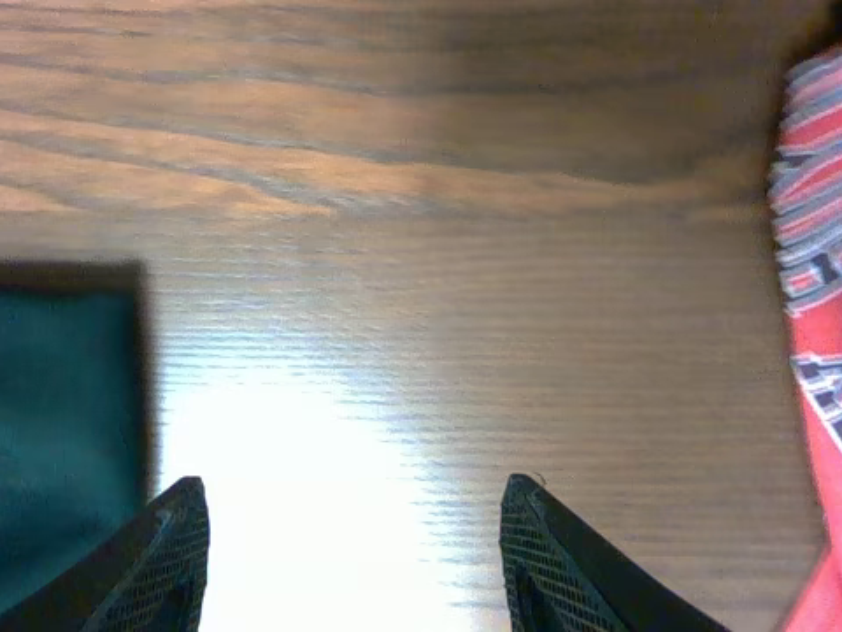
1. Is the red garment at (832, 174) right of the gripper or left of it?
To line up with the red garment at (832, 174), the gripper must shift right.
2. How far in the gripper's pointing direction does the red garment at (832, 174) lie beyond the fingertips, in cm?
The along-axis distance from the fingertips to the red garment at (832, 174) works out to 13.9cm.
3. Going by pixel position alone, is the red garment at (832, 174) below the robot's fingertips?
No.
